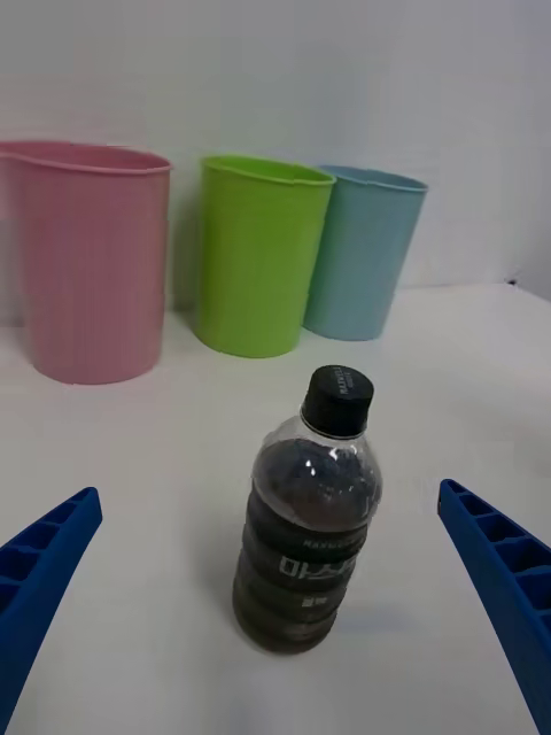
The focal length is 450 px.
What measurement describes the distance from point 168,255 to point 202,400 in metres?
0.247

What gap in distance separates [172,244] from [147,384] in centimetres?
22.4

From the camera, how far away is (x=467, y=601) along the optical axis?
32.1 cm

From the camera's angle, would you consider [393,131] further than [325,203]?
Yes

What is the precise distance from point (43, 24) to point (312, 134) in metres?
0.343

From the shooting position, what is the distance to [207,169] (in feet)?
1.651

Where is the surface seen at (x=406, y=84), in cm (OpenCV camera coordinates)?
(19.8, -42.4, 66.4)

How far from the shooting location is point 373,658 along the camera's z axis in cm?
27.8

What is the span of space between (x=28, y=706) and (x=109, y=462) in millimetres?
185

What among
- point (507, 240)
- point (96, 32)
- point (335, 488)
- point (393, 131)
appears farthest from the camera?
point (507, 240)

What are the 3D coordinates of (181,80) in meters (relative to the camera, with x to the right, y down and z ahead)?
(-0.108, -0.340, 0.526)

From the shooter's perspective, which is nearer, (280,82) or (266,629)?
(266,629)

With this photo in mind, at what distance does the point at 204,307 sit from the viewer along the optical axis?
58.5cm

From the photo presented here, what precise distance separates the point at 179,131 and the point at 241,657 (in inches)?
21.86

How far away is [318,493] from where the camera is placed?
0.213 m

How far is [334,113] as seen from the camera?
633mm

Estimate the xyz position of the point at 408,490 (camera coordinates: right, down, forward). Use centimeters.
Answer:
(12.2, 11.0, 40.9)

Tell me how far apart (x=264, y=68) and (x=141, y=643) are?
0.619 m

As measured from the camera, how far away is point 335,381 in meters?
0.209

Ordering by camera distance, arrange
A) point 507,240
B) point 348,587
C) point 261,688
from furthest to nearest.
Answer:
point 507,240 → point 348,587 → point 261,688

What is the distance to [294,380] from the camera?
556 mm

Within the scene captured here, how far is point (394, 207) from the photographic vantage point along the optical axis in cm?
57.6

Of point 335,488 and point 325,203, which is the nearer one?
point 335,488
